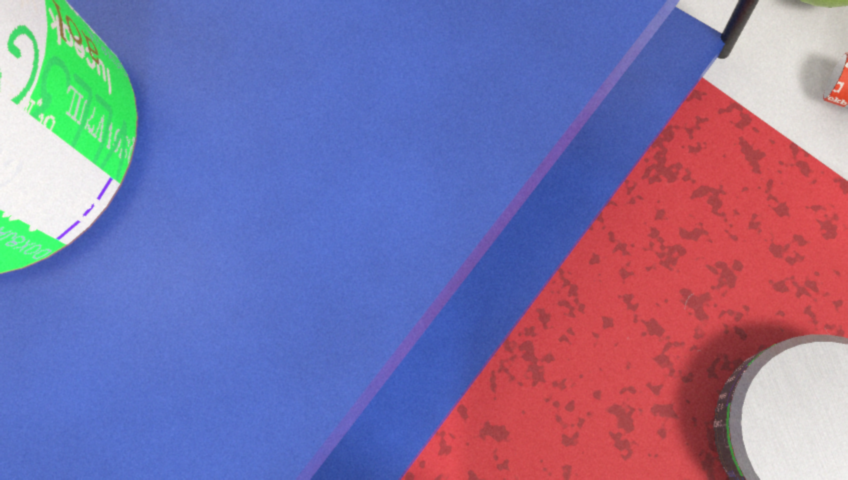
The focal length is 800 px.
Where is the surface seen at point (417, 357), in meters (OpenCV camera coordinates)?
(-0.003, 0.057, 0.387)

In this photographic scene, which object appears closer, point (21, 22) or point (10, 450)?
point (21, 22)

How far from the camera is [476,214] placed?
19.7 centimetres

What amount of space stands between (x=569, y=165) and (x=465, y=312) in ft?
0.305

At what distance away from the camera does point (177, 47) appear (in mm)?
218

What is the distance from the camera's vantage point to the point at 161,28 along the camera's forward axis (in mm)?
220

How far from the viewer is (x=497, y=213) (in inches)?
7.73

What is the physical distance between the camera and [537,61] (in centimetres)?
20.7

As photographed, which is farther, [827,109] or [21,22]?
[827,109]

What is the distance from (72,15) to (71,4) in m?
0.047

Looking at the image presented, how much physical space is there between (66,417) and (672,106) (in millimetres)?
327

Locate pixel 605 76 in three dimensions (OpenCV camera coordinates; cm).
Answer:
(4.7, -4.2, 20.4)

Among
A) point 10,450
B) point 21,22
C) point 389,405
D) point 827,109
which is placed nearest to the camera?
point 21,22

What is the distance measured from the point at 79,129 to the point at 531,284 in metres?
0.253

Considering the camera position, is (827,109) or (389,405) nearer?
(389,405)

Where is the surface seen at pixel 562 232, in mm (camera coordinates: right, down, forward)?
(69, -4, 398)

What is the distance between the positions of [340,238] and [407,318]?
0.087 ft

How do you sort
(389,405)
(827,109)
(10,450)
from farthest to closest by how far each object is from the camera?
1. (827,109)
2. (389,405)
3. (10,450)

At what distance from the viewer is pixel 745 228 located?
0.403m

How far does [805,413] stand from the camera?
342mm

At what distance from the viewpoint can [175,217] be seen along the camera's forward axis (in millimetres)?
204

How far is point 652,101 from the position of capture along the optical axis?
1.356 feet

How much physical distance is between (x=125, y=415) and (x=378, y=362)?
0.204 feet
